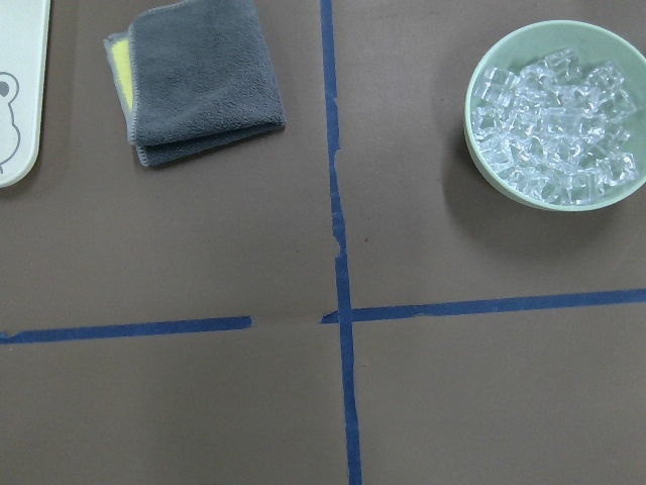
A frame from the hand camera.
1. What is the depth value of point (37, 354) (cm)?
36.4
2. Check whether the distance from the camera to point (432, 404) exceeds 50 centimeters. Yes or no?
no
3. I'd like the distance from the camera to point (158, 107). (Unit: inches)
14.6
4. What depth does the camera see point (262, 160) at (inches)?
14.9
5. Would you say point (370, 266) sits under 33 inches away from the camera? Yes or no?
yes
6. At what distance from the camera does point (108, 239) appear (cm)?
37.5
